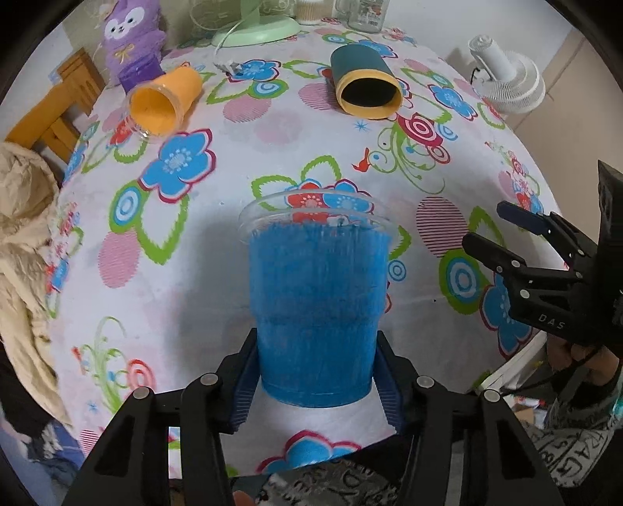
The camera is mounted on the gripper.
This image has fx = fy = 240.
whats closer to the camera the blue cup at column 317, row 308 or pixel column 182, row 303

The blue cup at column 317, row 308

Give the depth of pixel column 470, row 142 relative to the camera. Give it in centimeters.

Approximately 21.6 centimeters

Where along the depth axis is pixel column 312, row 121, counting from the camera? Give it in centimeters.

Approximately 20.3 centimeters

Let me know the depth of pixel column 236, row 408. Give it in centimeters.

Approximately 7.0 centimeters

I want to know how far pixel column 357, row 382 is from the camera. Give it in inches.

Approximately 3.6 inches

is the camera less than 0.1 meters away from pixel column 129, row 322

No

